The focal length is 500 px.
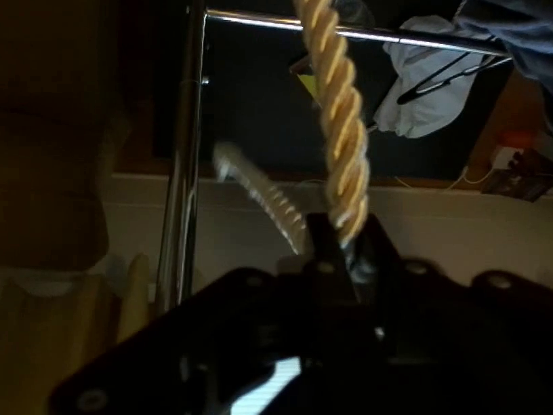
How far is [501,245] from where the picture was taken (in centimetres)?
196.9

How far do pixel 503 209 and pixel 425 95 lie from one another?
1.082m

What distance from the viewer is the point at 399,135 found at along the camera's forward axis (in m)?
1.399

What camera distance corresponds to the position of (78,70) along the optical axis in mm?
1141

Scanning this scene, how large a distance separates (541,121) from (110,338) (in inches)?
70.45

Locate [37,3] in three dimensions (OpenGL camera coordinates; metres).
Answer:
(-0.512, 0.437, -1.032)

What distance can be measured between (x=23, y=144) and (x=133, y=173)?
638 millimetres

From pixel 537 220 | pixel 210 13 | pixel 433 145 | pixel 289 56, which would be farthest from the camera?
pixel 537 220

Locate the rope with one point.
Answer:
[335,97]

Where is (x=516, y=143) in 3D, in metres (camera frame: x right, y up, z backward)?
(0.964, 0.260, -2.059)

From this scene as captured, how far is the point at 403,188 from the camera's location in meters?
2.132

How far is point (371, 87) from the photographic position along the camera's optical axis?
1.307 meters

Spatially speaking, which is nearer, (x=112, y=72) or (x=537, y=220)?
(x=112, y=72)

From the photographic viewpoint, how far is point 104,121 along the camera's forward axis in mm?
1297

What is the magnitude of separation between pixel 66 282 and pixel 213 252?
55.0cm

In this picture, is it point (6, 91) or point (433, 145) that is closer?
point (6, 91)

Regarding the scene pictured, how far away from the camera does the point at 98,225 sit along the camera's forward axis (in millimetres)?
1229

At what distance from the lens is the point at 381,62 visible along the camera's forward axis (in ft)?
4.144
